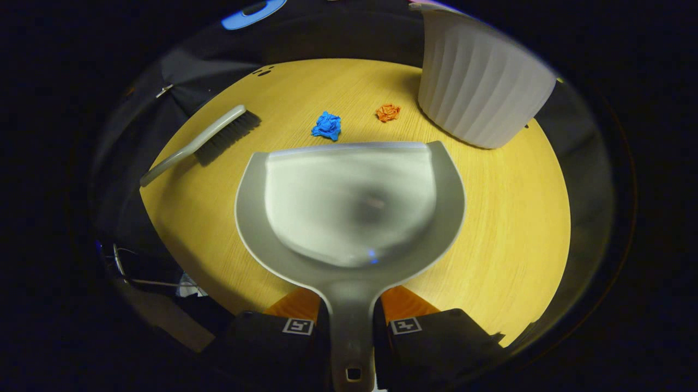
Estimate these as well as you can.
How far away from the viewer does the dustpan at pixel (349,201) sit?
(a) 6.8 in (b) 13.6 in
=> (a)
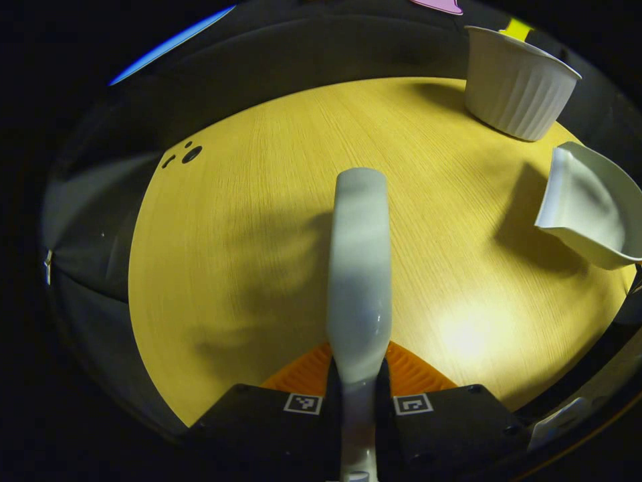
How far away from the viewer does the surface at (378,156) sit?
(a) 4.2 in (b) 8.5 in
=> (b)
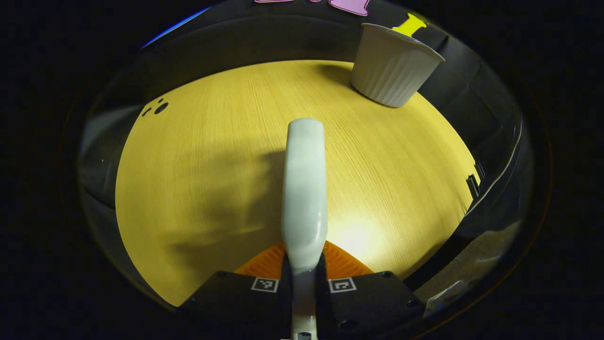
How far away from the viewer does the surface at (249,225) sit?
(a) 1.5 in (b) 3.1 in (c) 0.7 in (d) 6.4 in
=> (d)
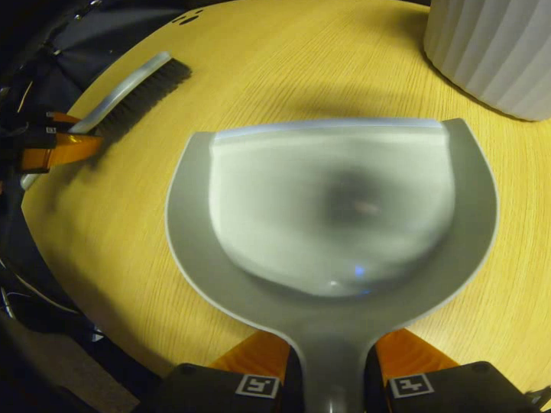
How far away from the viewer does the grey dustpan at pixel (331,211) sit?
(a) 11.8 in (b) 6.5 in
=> (b)
